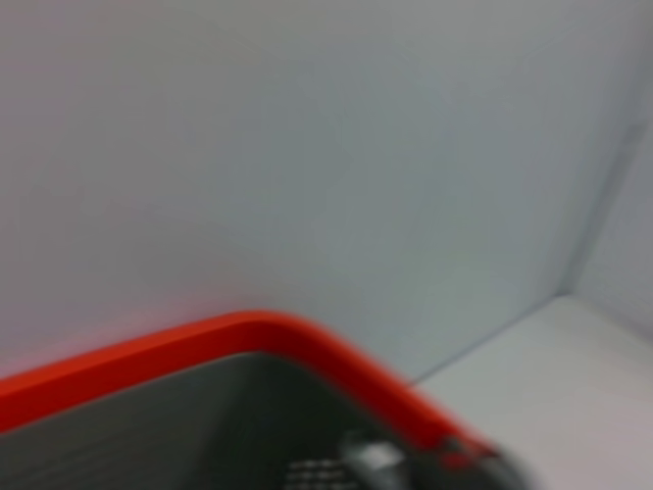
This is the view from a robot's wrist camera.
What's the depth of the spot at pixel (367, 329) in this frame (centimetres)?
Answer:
49.5cm
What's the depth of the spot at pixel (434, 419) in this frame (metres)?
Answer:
0.309m
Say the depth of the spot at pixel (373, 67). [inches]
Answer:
13.8in
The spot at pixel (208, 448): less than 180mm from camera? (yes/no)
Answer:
no
